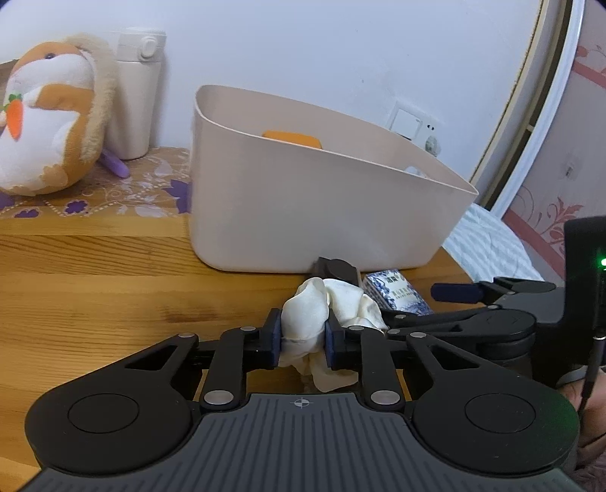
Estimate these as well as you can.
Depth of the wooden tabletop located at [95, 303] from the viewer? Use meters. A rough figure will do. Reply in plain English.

Looks like 0.16 meters.

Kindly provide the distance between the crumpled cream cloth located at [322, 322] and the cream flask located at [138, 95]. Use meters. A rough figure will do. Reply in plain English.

About 0.34 meters apart.

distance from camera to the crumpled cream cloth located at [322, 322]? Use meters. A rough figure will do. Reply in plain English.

Close to 0.12 meters.

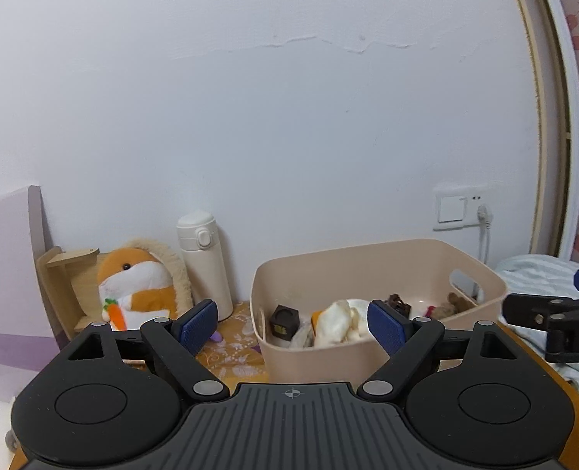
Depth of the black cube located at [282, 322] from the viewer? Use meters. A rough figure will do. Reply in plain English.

Looks like 0.39 meters.

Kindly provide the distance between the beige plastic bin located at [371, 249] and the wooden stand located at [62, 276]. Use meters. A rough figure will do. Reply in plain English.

About 0.56 meters apart.

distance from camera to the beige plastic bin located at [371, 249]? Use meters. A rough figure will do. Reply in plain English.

Close to 0.42 meters.

